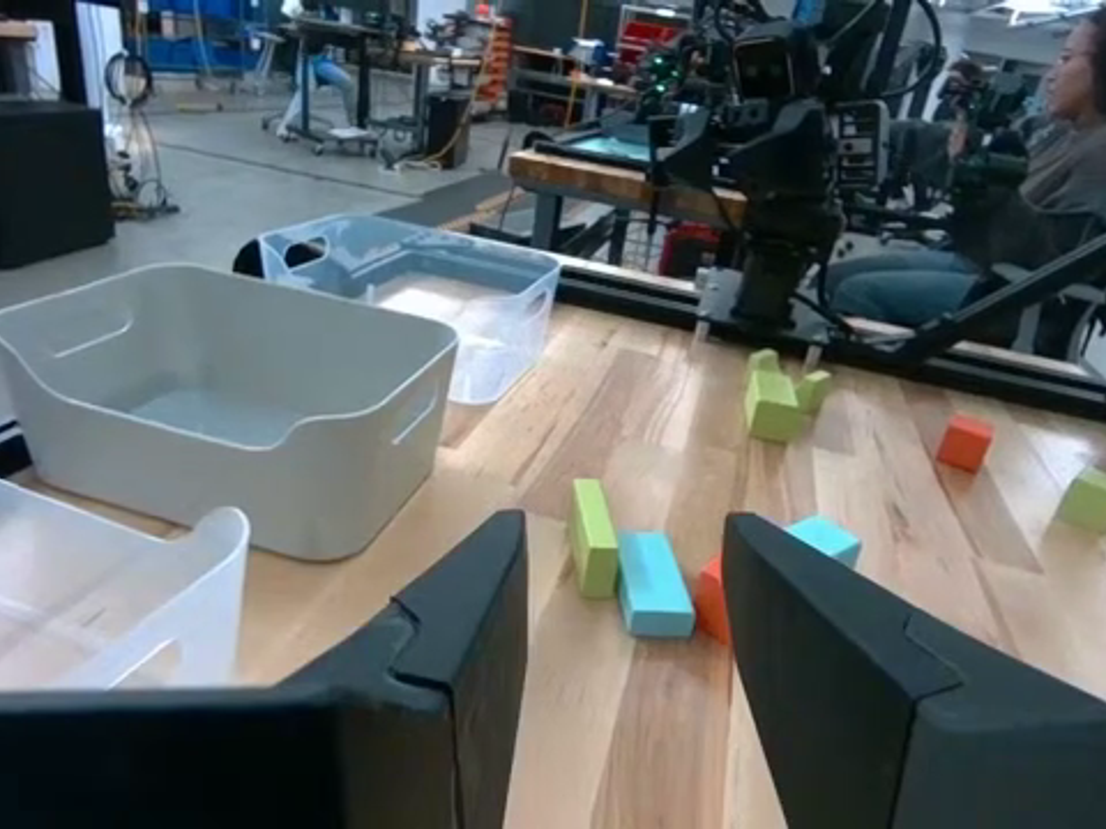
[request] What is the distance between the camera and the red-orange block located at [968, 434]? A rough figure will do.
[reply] 54 centimeters
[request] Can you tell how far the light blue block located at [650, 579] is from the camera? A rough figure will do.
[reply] 35 centimeters
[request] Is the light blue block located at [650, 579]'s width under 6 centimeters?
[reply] Yes
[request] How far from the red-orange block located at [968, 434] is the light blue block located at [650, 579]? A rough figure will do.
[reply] 32 centimeters
